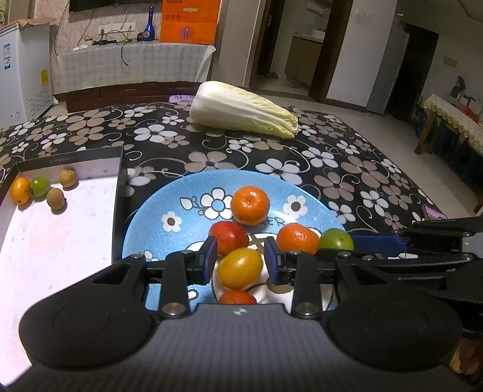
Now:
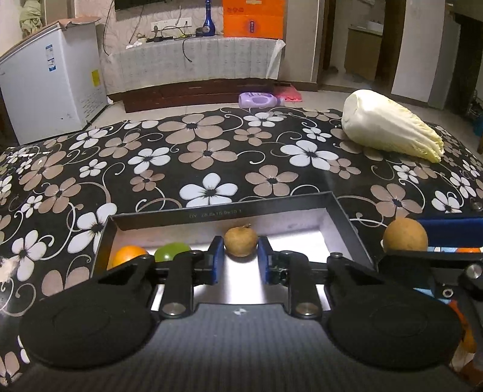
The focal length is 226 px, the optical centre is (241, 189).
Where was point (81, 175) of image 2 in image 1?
[12, 152]
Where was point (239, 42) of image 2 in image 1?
[173, 47]
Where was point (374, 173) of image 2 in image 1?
[202, 144]
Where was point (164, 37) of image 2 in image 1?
[108, 40]
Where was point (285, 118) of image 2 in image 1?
[155, 110]
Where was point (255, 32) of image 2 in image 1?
[189, 38]
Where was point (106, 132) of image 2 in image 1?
[33, 124]
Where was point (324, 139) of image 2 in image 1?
[176, 123]
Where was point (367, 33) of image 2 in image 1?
[310, 40]
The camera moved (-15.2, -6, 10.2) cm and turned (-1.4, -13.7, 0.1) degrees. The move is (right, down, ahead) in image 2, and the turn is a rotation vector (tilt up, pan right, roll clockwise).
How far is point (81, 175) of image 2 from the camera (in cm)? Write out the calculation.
In image 1: (12, 152)
Lens distortion: too large to triangulate
Estimated depth ≈ 25.2 cm
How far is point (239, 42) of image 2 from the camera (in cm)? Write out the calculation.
In image 1: (173, 47)
Lens distortion: too large to triangulate
Estimated depth ≈ 128.5 cm
